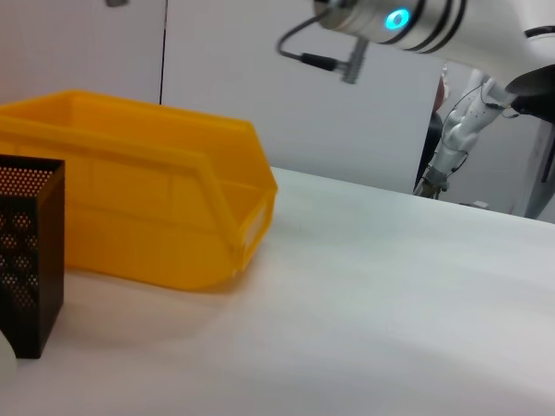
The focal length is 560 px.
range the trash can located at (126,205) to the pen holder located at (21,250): 0.11 meters
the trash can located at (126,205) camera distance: 0.43 meters
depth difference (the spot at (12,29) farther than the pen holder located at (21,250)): 0.50 meters
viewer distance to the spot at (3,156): 0.38 meters
